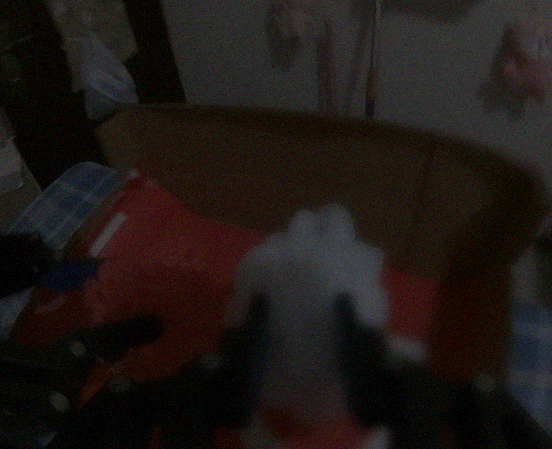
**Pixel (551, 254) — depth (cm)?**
95.6 centimeters.

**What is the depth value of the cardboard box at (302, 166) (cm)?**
22.3 centimeters.

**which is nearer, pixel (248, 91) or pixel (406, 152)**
Pixel (406, 152).

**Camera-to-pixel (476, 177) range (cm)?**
15.9 centimeters.

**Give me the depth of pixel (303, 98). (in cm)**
113.3 centimeters.

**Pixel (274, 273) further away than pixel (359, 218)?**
No.

